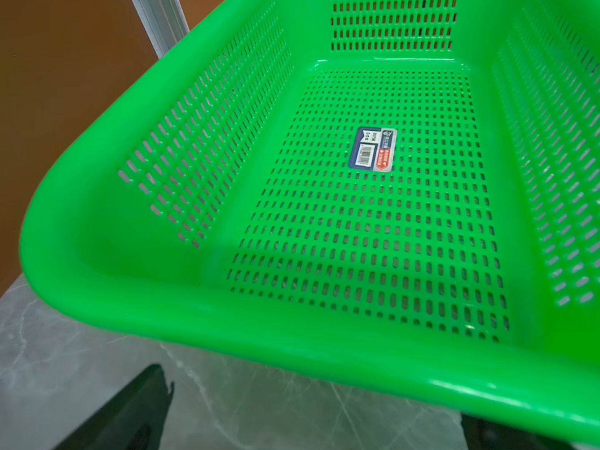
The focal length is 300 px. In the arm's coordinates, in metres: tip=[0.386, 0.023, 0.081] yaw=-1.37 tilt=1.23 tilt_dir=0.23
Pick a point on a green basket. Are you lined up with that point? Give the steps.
Green basket: pixel (518, 280)
Spot straight below the gripper: (327, 426)
Error right in the picture ≈ 0.115 m
Error up in the picture ≈ 0.063 m
Picture right, in the arm's axes = (cos(yaw), sin(yaw)) = (cos(-1.37), sin(-1.37)) = (0.199, -0.980)
Picture up, in the arm's axes = (-sin(yaw), cos(yaw)) = (0.980, 0.199)
Move = error right * picture right + error up * picture up = 0.115 * (0.199, -0.980) + 0.063 * (0.980, 0.199) = (0.085, -0.100) m
Goal = tip + move = (0.386, 0.023) + (0.085, -0.100) = (0.471, -0.077) m
Distance to move = sqrt(0.085^2 + (-0.100)^2) = 0.131 m
Lined up (within 0.02 m)? 0.131 >= 0.02, so no
